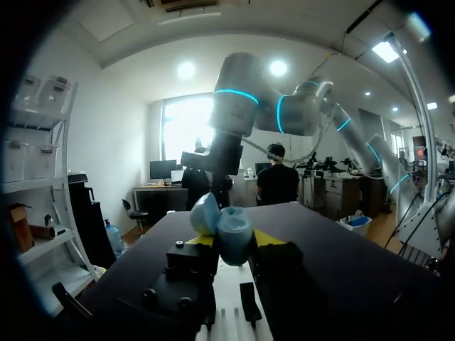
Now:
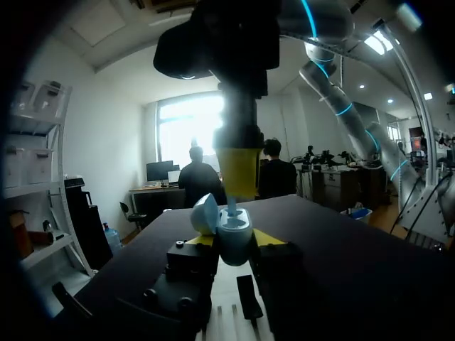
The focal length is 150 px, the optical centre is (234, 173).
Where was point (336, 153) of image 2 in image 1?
[339, 160]
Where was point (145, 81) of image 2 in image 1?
[151, 80]
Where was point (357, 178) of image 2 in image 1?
[358, 186]
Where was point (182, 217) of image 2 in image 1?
[185, 219]
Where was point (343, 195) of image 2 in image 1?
[343, 202]
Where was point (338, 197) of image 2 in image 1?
[338, 204]
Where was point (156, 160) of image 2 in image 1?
[160, 158]
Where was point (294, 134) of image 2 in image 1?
[298, 139]
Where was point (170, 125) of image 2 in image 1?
[174, 124]
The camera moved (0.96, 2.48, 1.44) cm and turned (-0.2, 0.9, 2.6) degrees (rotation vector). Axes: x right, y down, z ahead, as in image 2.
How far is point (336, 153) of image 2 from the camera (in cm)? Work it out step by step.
Match in image 1: (339, 160)
Lens distortion: too large to triangulate
Depth ≈ 262.0 cm
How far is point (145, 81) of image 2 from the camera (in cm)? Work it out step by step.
Match in image 1: (151, 80)
Lens distortion: too large to triangulate
Depth ≈ 181.6 cm
